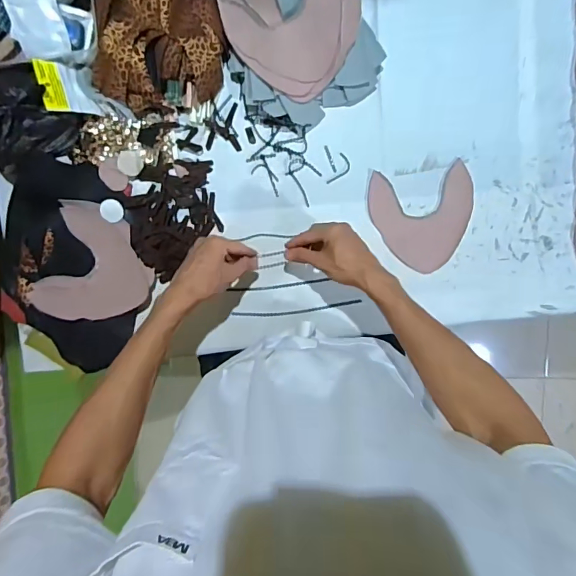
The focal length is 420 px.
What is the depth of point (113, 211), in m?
0.651
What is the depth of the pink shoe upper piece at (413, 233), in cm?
68.1
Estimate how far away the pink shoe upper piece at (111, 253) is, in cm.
65.0
